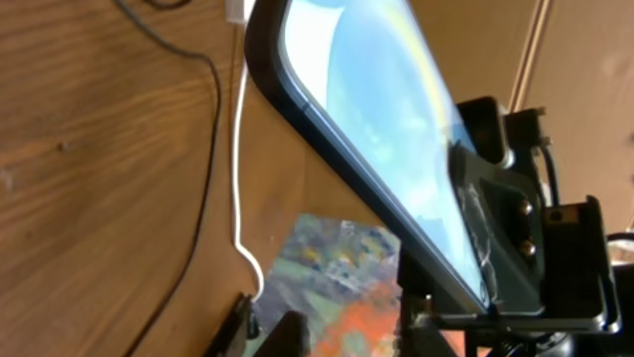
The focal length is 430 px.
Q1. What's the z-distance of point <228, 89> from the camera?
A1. Approximately 524 mm.

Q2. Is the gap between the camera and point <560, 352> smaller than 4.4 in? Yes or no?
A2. no

